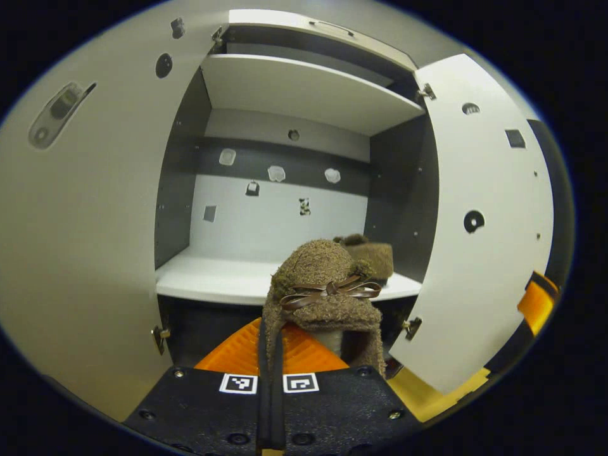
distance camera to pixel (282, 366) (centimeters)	7.6
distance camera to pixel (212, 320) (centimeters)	44.1
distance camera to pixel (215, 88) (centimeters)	32.9
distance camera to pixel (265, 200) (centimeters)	50.8
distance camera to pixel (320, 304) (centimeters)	12.5
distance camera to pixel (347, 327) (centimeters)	11.6
